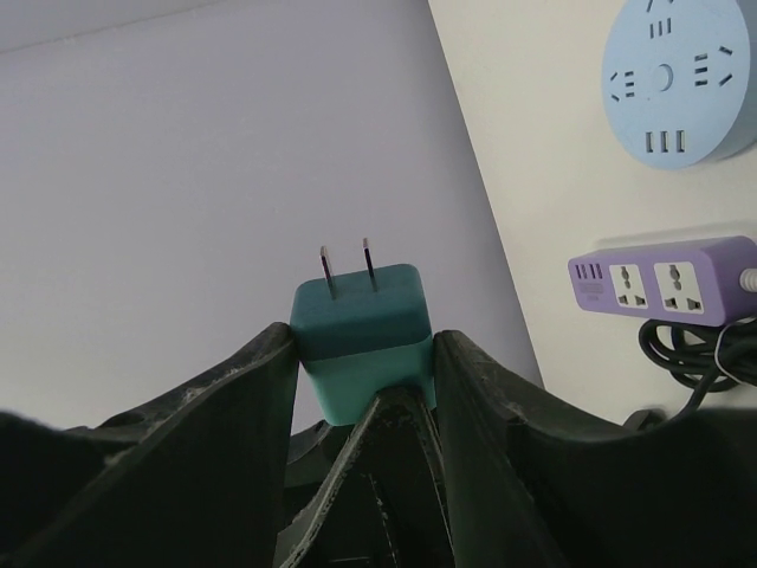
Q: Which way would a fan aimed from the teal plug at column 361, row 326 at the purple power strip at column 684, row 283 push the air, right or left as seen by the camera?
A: right
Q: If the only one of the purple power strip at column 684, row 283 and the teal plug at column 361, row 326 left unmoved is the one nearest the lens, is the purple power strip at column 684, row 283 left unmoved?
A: no
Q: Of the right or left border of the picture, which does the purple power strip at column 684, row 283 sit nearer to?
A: right
